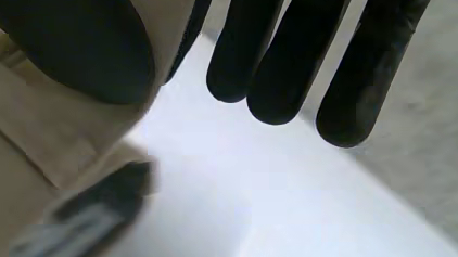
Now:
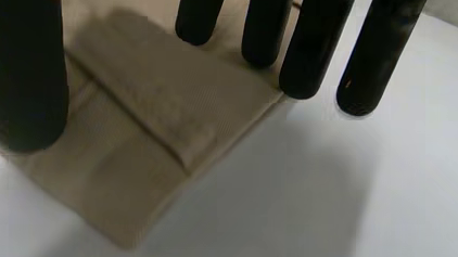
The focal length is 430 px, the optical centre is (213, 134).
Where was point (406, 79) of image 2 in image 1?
[249, 214]
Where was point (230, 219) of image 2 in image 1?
out of view
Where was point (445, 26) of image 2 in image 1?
[316, 137]
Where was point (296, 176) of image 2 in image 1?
out of view
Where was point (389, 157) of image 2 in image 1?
out of view
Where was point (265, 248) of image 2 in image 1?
out of view
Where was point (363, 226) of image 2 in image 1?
out of view
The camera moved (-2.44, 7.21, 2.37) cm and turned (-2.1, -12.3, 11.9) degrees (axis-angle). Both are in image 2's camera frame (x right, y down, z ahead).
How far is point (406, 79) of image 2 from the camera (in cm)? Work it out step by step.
Match in image 1: (249, 214)
Lens distortion: small
Without the rotation = (249, 214) rotated by (2.1, 12.3, -11.9) degrees = (359, 182)
Disparity in y = 182 - 79 = 103 px
Pixels from centre = 182 - 134 = 48 px
Depth = (focal length * move down - pixels from centre * move ahead) / disparity = (430 * 7.21 - 48 * 2.37) / 103 = (3100.3 - 113.76) / 103 = 2986.54 / 103 = 29.0 cm
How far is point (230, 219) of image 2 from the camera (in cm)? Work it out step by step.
Match in image 1: out of view, so can't triangulate
Depth: about 12.9 cm
